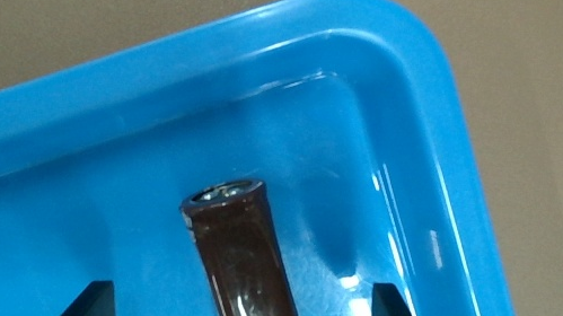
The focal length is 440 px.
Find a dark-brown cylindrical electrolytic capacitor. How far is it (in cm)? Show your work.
Pixel: (228, 216)
Endpoints: (212, 291), (283, 268)
Span in pixels = √((283 - 212)² + (291 - 268)²) = 75 px
Real span ≈ 2.4 cm
Distance = focal length · real span / span in pixels = 440 · 2.4 / 75 = 14.1 cm
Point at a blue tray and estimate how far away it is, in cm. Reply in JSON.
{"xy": [47, 184], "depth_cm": 15.8}
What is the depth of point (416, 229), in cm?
15.4
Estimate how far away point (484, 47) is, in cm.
16.3
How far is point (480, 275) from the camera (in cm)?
13.8
